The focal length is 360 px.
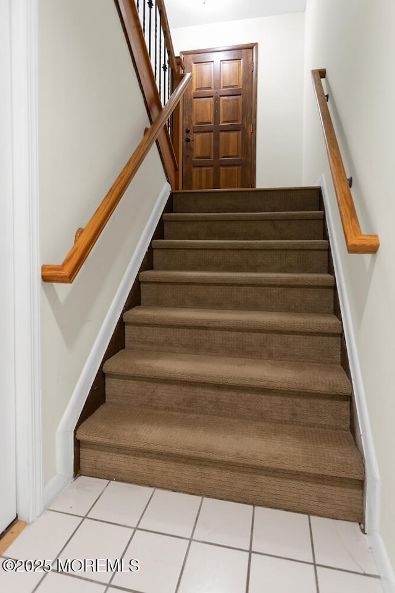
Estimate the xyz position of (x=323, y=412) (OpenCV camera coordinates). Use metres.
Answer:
(0.52, 0.48, 1.50)

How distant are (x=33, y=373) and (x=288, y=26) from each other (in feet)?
15.3

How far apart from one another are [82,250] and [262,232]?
1.45 m

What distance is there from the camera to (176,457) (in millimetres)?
1371

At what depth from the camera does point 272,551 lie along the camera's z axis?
1116 mm

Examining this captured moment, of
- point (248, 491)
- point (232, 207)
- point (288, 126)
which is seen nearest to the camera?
point (248, 491)

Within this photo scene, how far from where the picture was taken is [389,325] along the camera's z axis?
105 centimetres

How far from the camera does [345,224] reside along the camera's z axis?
3.95ft

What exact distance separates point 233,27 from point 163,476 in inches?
190

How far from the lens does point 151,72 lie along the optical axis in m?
2.27

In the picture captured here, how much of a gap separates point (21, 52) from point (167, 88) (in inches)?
81.9

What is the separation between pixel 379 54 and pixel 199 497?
1.68m

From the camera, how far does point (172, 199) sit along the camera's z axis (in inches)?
112

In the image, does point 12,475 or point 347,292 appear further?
point 347,292

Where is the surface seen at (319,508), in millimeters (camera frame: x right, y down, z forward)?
(423, 736, 1265)

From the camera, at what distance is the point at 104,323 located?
5.75ft

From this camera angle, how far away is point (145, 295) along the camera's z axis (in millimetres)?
2148

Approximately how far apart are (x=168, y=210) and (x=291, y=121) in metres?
2.31

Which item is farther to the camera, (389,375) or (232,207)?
(232,207)

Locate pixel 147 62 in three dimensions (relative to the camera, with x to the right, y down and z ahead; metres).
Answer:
(-0.30, -1.42, 2.21)

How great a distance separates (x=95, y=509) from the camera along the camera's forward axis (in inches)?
50.6

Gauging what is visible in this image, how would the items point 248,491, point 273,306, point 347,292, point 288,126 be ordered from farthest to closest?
1. point 288,126
2. point 273,306
3. point 347,292
4. point 248,491

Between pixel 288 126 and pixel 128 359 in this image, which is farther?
pixel 288 126
